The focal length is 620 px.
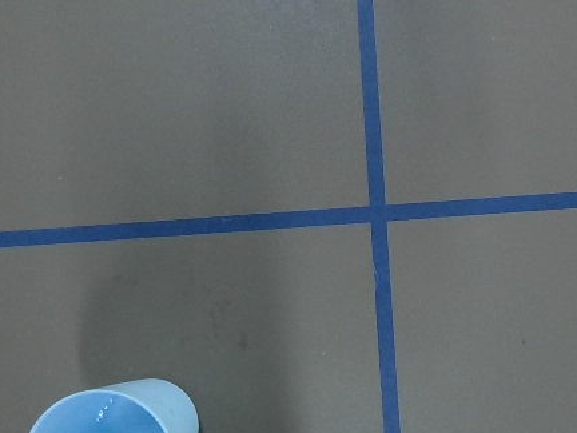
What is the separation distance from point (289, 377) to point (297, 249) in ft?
0.26

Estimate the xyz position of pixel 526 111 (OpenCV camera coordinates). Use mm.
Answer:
(145, -64, 368)

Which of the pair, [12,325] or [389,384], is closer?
[389,384]

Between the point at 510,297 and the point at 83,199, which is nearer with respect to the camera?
the point at 510,297

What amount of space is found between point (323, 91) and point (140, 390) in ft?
0.67

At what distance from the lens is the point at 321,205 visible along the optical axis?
37.7cm

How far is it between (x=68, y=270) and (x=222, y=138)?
125 millimetres

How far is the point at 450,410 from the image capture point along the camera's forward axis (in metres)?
0.36

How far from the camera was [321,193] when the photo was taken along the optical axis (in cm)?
37.7

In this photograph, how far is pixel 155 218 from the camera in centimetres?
38.7

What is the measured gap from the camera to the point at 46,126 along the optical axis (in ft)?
1.30

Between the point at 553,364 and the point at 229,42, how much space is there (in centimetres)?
27.9

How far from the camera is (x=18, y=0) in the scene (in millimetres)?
403

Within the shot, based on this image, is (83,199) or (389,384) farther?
(83,199)

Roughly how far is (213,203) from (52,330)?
0.414ft

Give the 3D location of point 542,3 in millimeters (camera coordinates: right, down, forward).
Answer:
(155, -130, 370)

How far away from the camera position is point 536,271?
36.2 cm

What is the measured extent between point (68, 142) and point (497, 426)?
31.5 centimetres

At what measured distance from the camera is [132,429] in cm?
37.4

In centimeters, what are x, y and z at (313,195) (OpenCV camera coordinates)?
(1.5, -1.3, 37.8)

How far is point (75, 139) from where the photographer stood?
15.52 inches
